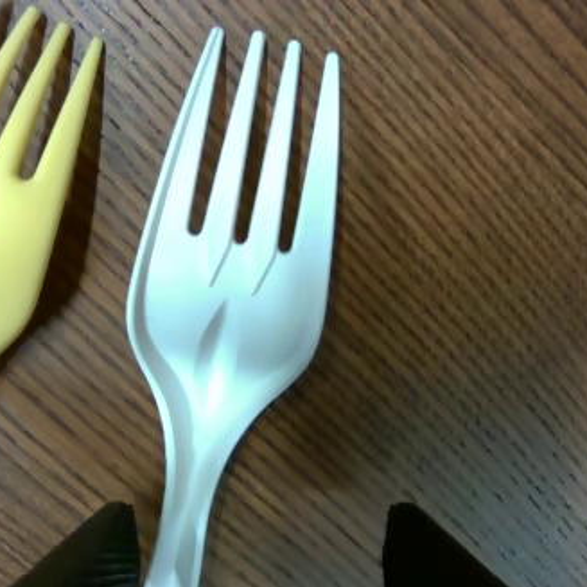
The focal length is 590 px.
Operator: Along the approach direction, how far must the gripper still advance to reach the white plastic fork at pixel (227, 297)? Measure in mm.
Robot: 15 millimeters
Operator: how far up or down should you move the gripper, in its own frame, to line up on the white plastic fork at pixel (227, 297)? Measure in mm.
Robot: up: 35 millimeters
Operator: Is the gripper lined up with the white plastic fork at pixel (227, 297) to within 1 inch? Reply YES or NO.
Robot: NO
